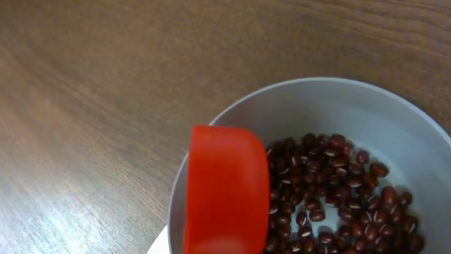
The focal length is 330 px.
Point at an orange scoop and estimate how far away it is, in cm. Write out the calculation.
Location: (227, 200)
Edge pixels: (187, 201), (268, 206)
Size in the image = √((268 - 187)² + (206 - 201)²) = 81 px
True size ≈ 2.8 cm
Depth = focal length · true size / size in the image = 330 · 2.8 / 81 = 11.4 cm
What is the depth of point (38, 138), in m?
0.38
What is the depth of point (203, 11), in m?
0.29
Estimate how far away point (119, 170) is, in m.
0.30
